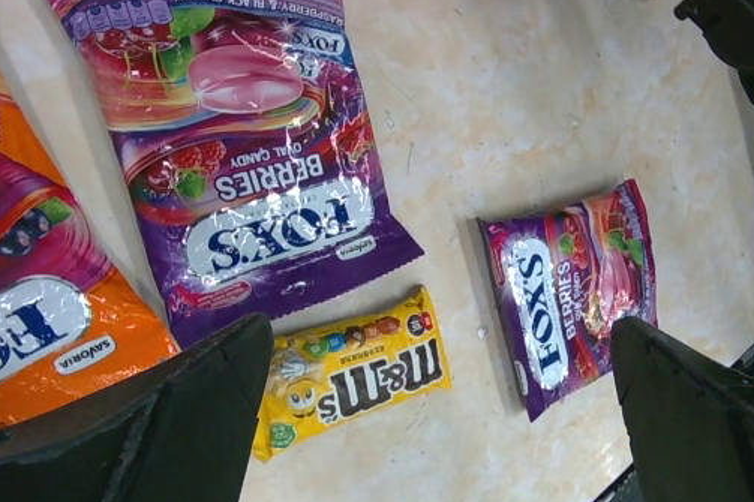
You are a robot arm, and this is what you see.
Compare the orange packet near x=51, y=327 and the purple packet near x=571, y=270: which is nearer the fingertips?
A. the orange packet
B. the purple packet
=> A
